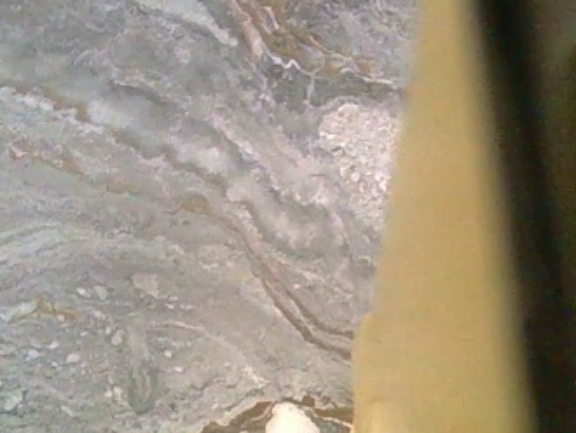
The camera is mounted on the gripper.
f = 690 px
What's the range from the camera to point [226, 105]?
~26.8 centimeters
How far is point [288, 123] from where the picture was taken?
~27.5 centimeters
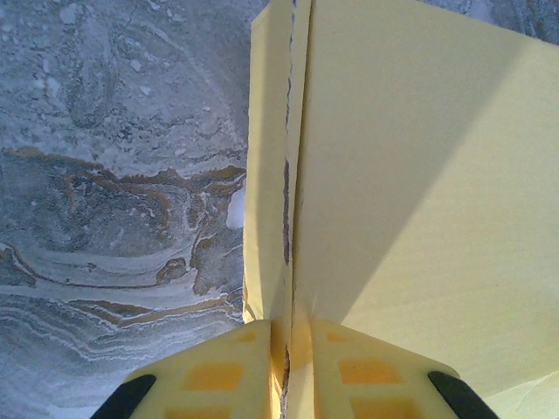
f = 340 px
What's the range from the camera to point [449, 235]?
~12.5 centimeters
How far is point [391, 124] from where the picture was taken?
~11.3 centimeters
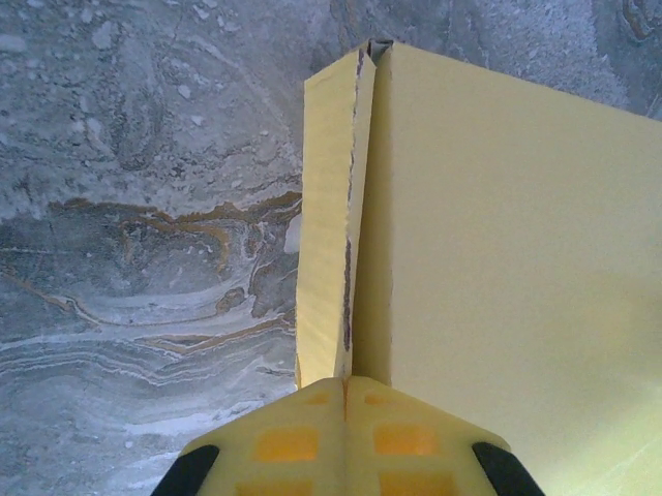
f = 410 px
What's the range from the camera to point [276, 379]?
~14.8 centimeters
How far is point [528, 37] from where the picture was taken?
~14.2 centimeters
